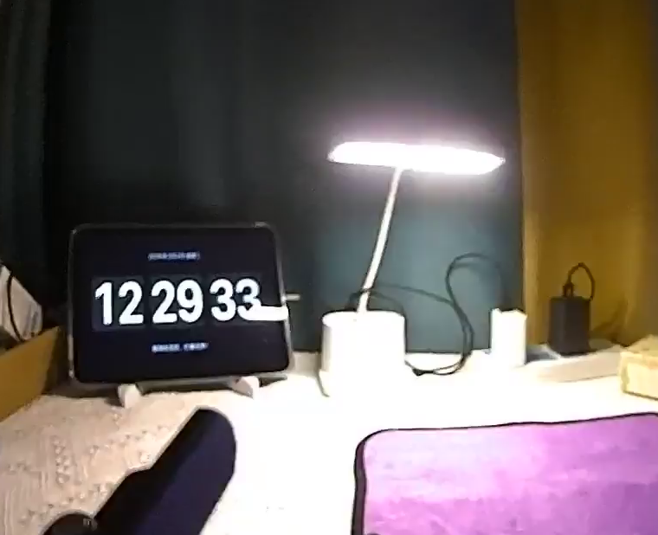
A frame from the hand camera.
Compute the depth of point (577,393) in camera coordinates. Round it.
52cm.
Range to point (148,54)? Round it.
60cm.
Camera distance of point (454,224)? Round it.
61cm.
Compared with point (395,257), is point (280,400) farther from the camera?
No.
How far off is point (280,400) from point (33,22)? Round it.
55cm.
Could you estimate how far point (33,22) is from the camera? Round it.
54cm.
